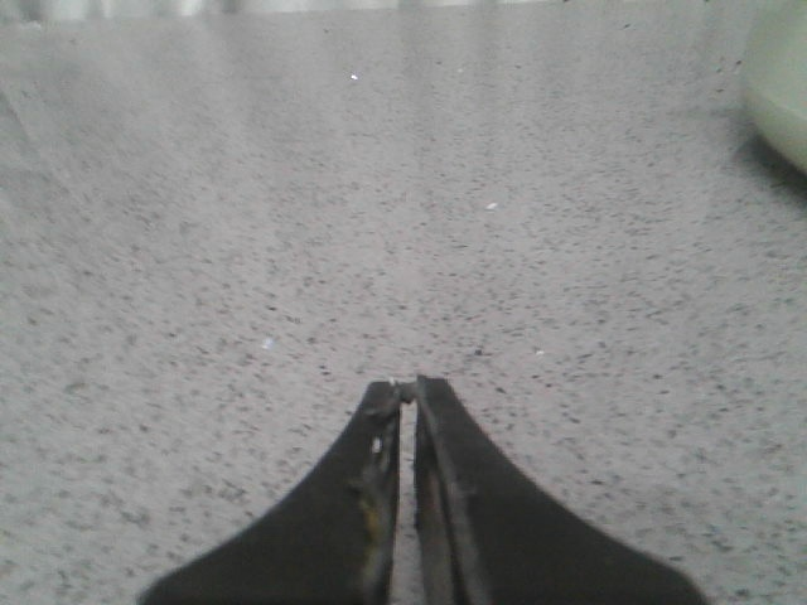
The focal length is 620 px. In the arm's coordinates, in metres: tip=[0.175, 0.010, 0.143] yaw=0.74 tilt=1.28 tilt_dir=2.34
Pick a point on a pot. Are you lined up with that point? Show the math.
Pot: at (782, 76)
Spot straight below the gripper: (410, 566)
Offset right in the image ≈ 0.151 m
Offset up in the image ≈ 0.172 m
Image right, in the arm's axes = (cos(yaw), sin(yaw)) = (cos(0.74), sin(0.74)) = (0.738, 0.674)
Image up, in the arm's axes = (-sin(yaw), cos(yaw)) = (-0.674, 0.738)
Move = offset right × image right + offset up × image up = 0.151 × (0.738, 0.674) + 0.172 × (-0.674, 0.738) = (-0.004, 0.229) m
Goal = tip + move = (0.175, 0.010) + (-0.004, 0.229) = (0.171, 0.239) m
Length of the move = √((-0.004)² + 0.229²) = 0.229 m
Lined up (within 0.02 m)? 0.229 ≥ 0.02, so no
